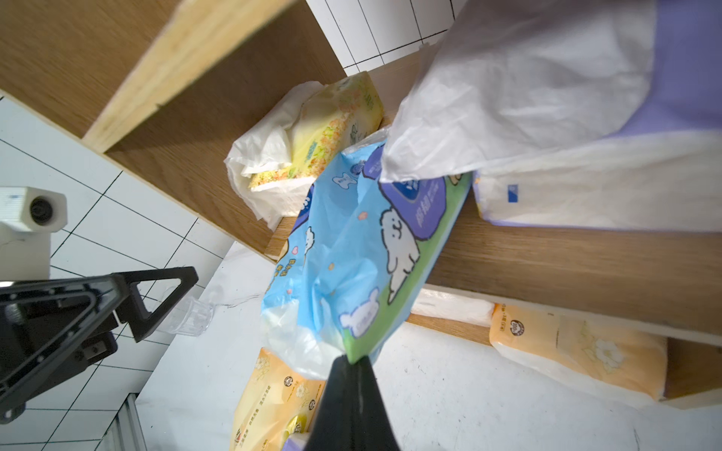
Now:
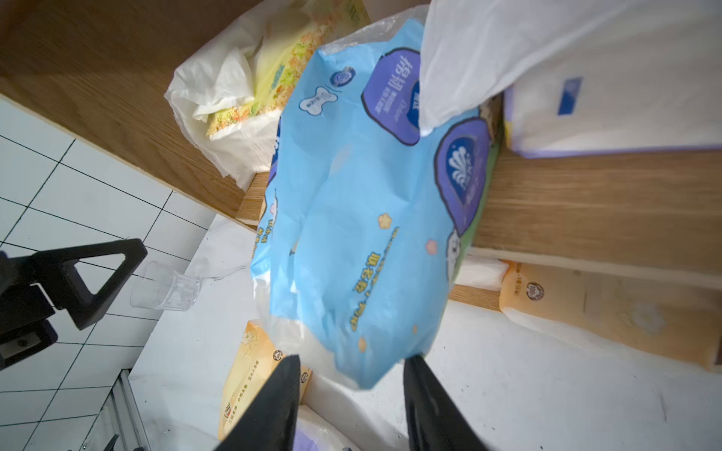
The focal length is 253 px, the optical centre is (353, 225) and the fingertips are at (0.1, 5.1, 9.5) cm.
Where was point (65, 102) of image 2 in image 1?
[155, 166]
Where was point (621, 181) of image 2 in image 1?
[556, 247]
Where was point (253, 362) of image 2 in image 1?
[265, 387]
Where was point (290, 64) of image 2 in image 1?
[321, 142]
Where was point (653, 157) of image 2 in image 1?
[576, 231]
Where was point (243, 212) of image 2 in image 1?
[271, 249]
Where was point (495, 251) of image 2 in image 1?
[472, 293]
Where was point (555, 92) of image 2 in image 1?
[503, 190]
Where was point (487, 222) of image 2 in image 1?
[467, 271]
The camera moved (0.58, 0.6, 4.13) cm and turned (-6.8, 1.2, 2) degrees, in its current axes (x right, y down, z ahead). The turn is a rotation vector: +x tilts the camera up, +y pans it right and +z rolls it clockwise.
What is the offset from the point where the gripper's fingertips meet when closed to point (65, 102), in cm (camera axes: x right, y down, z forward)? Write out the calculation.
Same point in image 1: (155, 166)
Lens distortion: small
Corrected for the turn = (155, 166) rotated by (6.8, -1.2, -2) degrees = (137, 139)
Parallax in x = 137 - 65 = 72 px
Pixels from centre = 137 - 353 = -216 px
Depth = (focal length * move right - pixels from centre * move ahead) / parallax = (253 * 0.58 - (-216) * 4.13) / 72 = (146.74 - (-892.08)) / 72 = 1038.82 / 72 = 14.4 cm
Right of the camera ≈ -16.5 cm
Down from the camera ≈ -6.6 cm
Offset = (right, down, depth) - fingertips = (-16.5, -6.6, 14.4) - (0.1, 5.1, 9.5) = (-16.6, -11.7, 4.9) cm
Would closing now pinch that exact spot? no
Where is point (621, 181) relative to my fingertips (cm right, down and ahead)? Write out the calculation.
Same point in image 1: (556, 247)
Lens distortion: small
Corrected for the turn = (556, 247) rotated by (6.8, -1.2, -2) degrees = (547, 210)
Parallax in x = 547 - 621 = -74 px
Pixels from centre = 547 - 353 = 194 px
Depth = (focal length * move right - pixels from centre * move ahead) / parallax = (253 * 0.58 - 194 * 4.13) / (-74) = (146.74 - 801.22) / (-74) = -654.48 / (-74) = 8.8 cm
Right of the camera = (x - centre x) * depth / focal length = (621 - 353) * 8.8 / 253 = 9.3 cm
Down from the camera = (y - centre y) * depth / focal length = (181 - 225) * 8.8 / 253 = -1.5 cm
Offset = (right, down, depth) - fingertips = (9.3, -1.5, 8.8) - (0.1, 5.1, 9.5) = (9.2, -6.6, -0.7) cm
Would closing now pinch that exact spot? no
